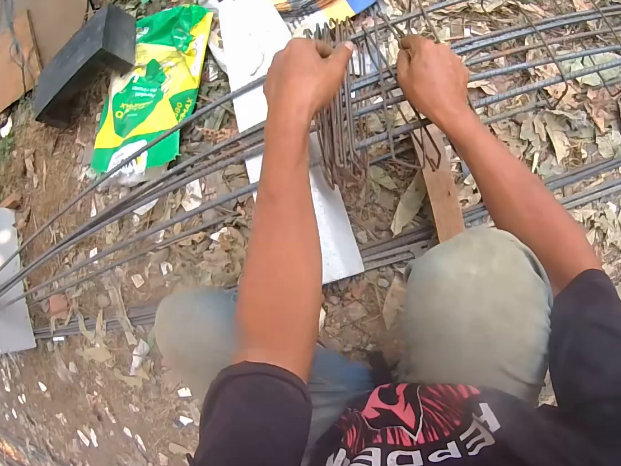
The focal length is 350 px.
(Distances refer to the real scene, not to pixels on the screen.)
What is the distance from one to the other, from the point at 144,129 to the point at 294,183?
600 millimetres

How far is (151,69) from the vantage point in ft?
2.706

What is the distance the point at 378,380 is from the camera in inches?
18.77

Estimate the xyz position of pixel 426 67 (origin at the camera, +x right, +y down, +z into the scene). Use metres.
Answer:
(0.139, -0.203, 0.371)

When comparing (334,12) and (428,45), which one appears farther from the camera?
(334,12)

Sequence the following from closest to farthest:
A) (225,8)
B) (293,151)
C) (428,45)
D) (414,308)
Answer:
(414,308)
(293,151)
(428,45)
(225,8)

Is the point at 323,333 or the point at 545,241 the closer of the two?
the point at 545,241

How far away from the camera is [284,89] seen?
1.067 ft

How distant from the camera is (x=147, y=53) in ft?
2.637

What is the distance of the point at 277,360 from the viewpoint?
0.323 m

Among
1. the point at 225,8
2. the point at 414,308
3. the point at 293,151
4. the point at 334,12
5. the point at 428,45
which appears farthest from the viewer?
the point at 334,12

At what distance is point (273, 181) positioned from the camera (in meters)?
0.327

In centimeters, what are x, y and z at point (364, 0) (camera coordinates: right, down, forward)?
(10.6, -51.8, 63.7)

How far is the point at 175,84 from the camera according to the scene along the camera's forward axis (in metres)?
0.786

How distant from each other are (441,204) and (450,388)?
1.252ft

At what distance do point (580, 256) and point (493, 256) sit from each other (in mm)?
124

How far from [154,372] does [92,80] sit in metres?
0.911

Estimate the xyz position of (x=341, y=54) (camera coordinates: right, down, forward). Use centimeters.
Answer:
(3.1, -20.4, 35.8)

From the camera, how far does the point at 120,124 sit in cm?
81.1

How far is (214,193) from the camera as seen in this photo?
0.776m

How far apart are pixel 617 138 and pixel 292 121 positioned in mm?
674

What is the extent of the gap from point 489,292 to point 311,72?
26.2 cm
